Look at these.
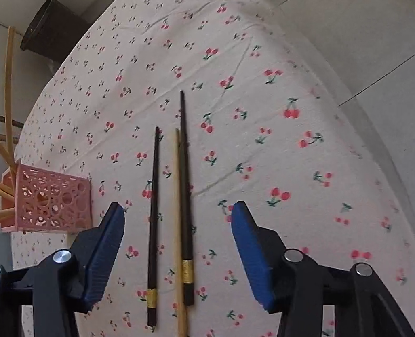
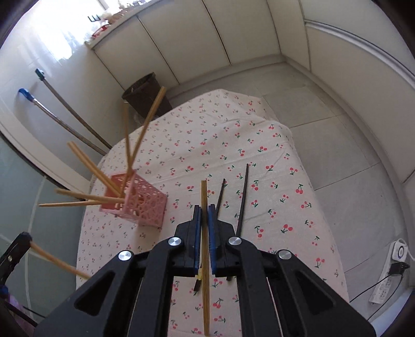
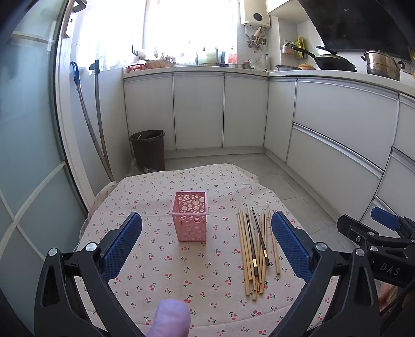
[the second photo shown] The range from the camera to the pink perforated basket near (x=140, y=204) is 9.6 in.
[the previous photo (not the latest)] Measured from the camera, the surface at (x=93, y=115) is 27.8 in away.
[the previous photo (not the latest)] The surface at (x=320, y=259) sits 5.9 in from the camera.
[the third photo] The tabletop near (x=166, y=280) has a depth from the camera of 10.0 in.
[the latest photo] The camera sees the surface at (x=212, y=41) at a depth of 56.4 in.
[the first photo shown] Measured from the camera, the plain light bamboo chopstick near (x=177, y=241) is 8.2 in away.
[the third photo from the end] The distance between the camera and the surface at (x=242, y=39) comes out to 8.4 in.
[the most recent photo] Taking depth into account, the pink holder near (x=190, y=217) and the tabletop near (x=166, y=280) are 5.8 in apart.
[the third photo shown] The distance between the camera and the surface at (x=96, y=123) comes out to 26.8 in.
